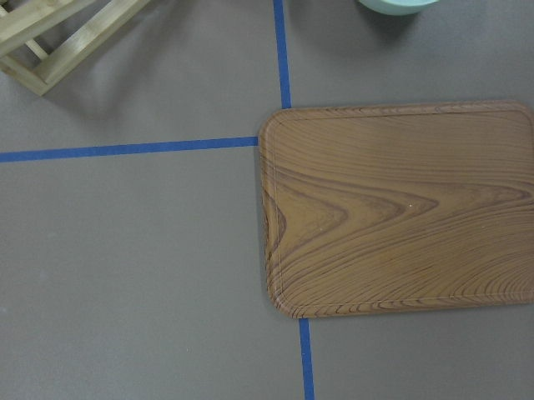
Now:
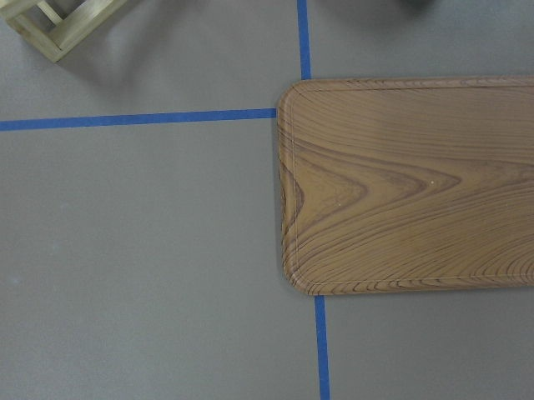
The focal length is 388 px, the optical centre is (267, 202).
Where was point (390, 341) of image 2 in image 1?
[374, 361]
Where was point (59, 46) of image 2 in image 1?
[45, 80]
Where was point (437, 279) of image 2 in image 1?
[418, 300]
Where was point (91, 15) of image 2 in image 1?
[76, 50]
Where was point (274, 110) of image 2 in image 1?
[256, 138]
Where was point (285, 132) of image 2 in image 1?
[267, 159]
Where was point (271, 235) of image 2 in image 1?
[255, 260]
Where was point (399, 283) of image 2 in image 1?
[381, 305]
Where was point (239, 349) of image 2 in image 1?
[225, 373]
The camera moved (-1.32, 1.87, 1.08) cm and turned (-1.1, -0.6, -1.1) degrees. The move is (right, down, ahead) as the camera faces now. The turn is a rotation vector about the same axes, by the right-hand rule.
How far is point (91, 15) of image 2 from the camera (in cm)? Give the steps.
Match in image 1: (76, 50)
Lens distortion: small
Corrected for the turn = (76, 50) rotated by (1.1, 0.6, 1.1) degrees = (83, 39)
Parallax in y = 39 − 15 = 24 px
Pixels from centre = 39 − 202 = -163 px
Depth = (focal length × move down − pixels from centre × move ahead) ÷ parallax = (388 × 1.87 − (-163) × 1.08) ÷ 24 = (725.56 − (-176.04)) ÷ 24 = 901.6 ÷ 24 = 37.6 cm
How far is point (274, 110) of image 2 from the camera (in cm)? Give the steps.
Match in image 1: (256, 138)
Lens distortion: small
Corrected for the turn = (256, 138) rotated by (1.1, 0.6, 1.1) degrees = (261, 130)
Parallax in y = 130 − 110 = 20 px
Pixels from centre = 130 − 202 = -72 px
Depth = (focal length × move down − pixels from centre × move ahead) ÷ parallax = (388 × 1.87 − (-72) × 1.08) ÷ 20 = (725.56 − (-77.76)) ÷ 20 = 803.32 ÷ 20 = 40.2 cm
